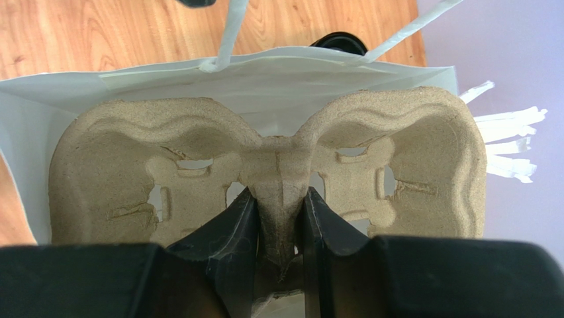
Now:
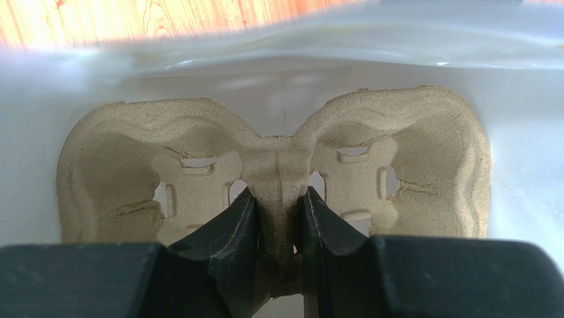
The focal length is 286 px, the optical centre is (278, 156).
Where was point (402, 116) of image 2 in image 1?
moved
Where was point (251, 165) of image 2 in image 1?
moved
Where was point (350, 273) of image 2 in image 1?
on the gripper
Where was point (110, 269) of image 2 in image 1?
on the gripper
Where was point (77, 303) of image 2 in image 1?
on the gripper
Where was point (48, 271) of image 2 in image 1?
on the gripper
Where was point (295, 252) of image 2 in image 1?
moved
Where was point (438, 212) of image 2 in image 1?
moved
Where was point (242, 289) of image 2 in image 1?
on the gripper
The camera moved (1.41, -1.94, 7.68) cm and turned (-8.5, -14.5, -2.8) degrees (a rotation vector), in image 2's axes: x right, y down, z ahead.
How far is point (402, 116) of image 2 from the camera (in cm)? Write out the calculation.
Same point in image 1: it moved, so can't triangulate
Estimated depth ≈ 12.7 cm
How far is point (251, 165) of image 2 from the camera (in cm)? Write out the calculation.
Same point in image 1: it moved, so can't triangulate
Estimated depth ≈ 12.1 cm
